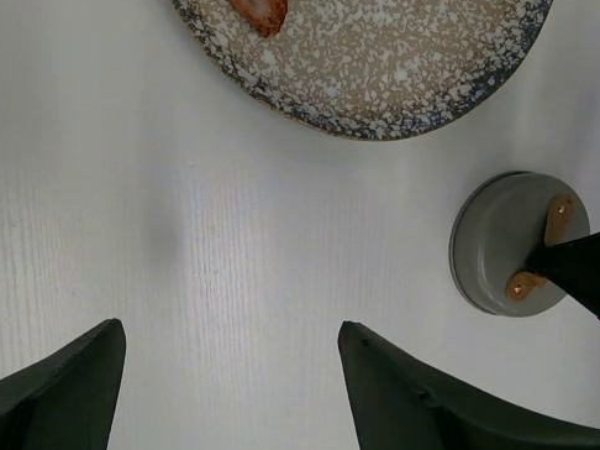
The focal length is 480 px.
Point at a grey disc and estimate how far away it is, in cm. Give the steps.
Pixel: (499, 228)
Edges: (489, 311), (543, 174)
Apparent size = sqrt((543 - 489)^2 + (311 - 174)^2) = 147 px
Real size: about 10.5 cm
Distance = focal length * real size / apparent size = 480 * 10.5 / 147 = 34.3 cm
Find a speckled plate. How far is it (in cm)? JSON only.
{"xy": [380, 55], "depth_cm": 30.8}
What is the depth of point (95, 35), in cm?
27.4
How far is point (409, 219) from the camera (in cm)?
34.1
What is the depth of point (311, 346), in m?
0.341
